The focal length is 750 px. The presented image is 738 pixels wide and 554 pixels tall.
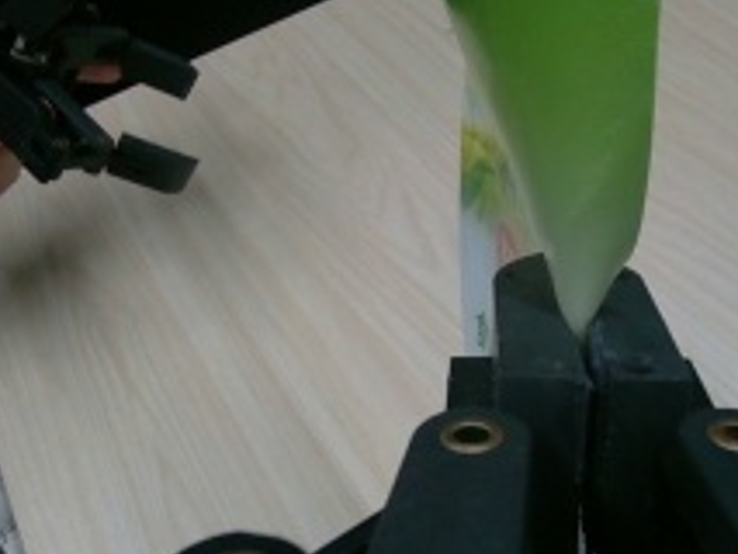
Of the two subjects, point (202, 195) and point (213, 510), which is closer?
point (213, 510)

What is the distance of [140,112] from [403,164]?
214 mm

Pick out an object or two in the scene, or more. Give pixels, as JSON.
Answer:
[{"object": "pouch", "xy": [559, 115]}]

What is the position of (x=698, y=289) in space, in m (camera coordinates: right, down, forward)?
(0.176, 0.007, 0.380)

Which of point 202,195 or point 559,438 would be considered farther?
point 202,195

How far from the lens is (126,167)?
405 mm

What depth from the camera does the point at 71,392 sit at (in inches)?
16.83

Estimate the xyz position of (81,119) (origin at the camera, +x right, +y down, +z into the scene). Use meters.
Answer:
(-0.137, -0.077, 0.392)

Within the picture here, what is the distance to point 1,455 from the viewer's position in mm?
411

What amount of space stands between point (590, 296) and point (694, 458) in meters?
0.030

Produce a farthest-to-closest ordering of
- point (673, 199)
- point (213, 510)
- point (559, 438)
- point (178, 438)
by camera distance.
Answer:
point (673, 199) → point (178, 438) → point (213, 510) → point (559, 438)

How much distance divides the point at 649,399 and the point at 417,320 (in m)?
0.333

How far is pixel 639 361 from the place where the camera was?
7.7cm

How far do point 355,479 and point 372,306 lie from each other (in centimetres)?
10.1

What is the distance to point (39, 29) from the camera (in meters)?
0.388

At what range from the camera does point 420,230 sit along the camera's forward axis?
1.469ft

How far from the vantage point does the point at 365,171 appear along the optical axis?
0.491 metres

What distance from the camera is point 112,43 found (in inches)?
17.65
